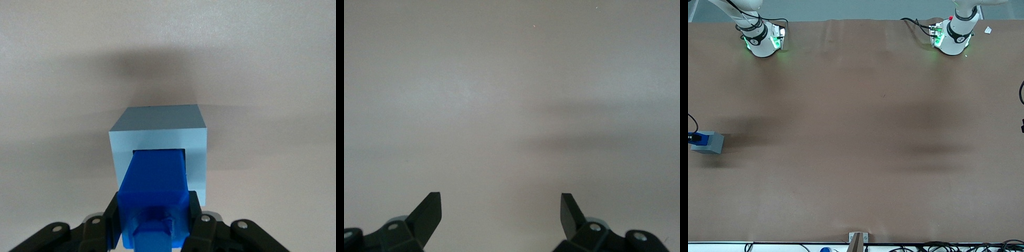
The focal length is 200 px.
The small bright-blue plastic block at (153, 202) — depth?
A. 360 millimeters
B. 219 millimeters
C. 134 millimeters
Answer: C
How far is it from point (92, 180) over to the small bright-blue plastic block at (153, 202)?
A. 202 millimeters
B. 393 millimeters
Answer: A
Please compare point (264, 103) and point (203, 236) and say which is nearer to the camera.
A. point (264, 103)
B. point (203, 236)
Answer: B
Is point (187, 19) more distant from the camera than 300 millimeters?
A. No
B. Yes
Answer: A
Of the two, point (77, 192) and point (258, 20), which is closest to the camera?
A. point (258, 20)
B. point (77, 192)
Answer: A
